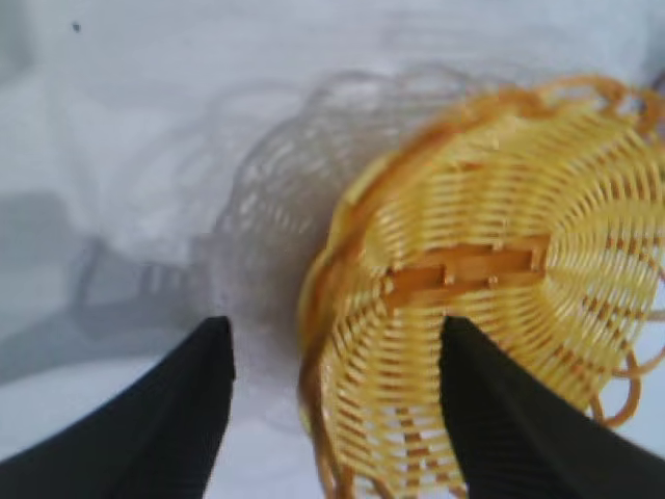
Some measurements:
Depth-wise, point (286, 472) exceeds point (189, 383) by 0.075 m.
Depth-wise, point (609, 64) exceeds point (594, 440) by 0.125 m.
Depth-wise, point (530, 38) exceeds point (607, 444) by 0.109 m.
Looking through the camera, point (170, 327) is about 0.134 m away.
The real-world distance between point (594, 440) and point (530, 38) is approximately 0.147 m.
